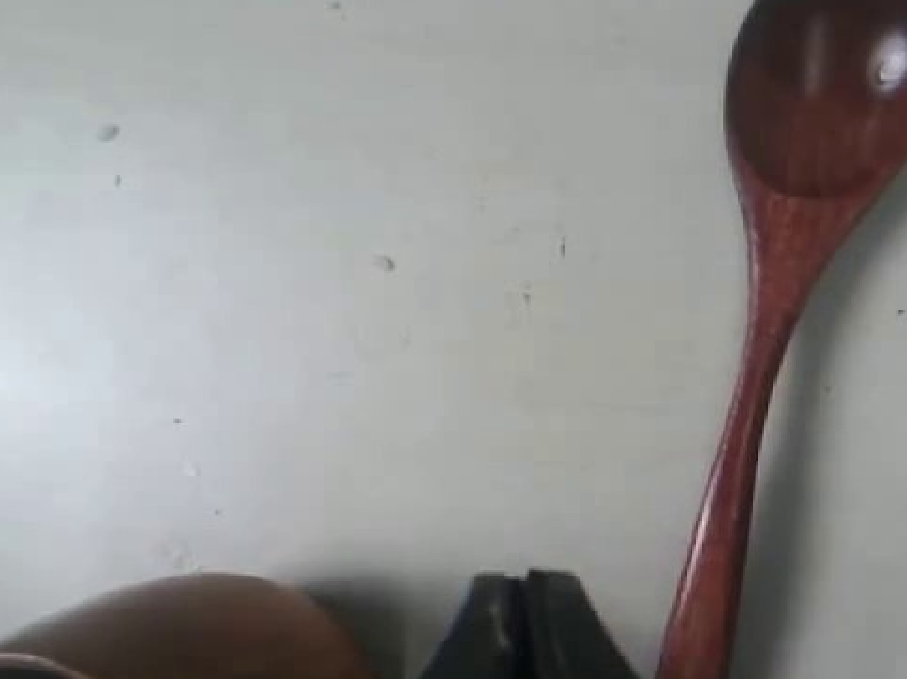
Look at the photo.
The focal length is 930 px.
Q: does the gripper need to shift right to line up with the spoon at (832, 78)
A: Yes
Q: From the tips of the fingers, how far forward along the approach axis is the spoon at (832, 78)?
A: 8.9 cm
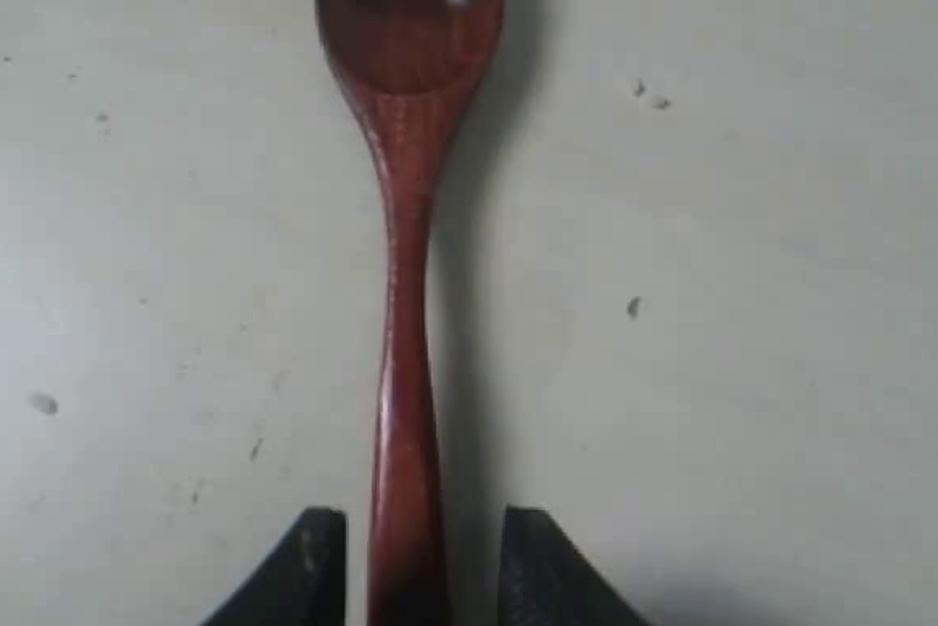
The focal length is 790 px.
Q: From the tips of the fingers, how far forward along the approach axis is the spoon at (409, 60)?
A: 7.4 cm
